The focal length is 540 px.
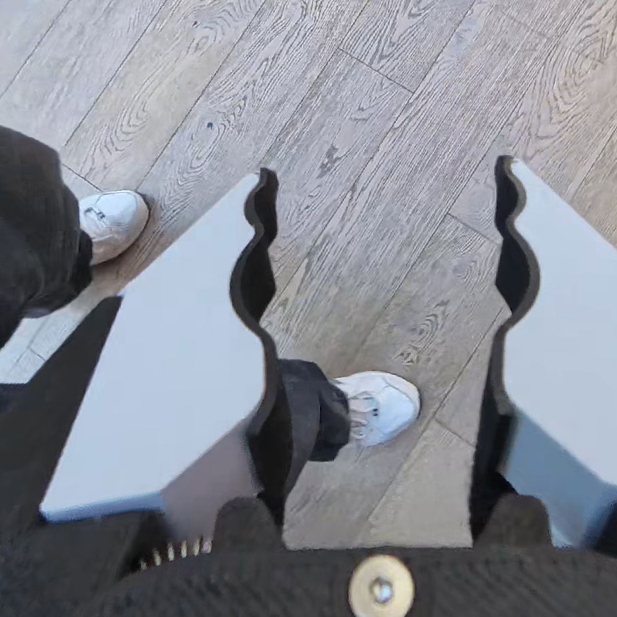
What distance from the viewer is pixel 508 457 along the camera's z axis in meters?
0.073

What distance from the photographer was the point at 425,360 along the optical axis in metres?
0.924

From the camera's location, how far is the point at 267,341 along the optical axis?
0.283 ft

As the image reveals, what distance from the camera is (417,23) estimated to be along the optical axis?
88.5cm

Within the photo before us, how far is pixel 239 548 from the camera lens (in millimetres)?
63

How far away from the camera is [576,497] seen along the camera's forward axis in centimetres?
6.5

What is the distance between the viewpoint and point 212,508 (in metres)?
0.075

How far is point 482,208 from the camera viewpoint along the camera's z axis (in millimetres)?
884

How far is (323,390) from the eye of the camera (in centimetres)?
78.8

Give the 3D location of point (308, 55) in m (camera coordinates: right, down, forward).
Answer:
(0.006, -0.467, 0.936)
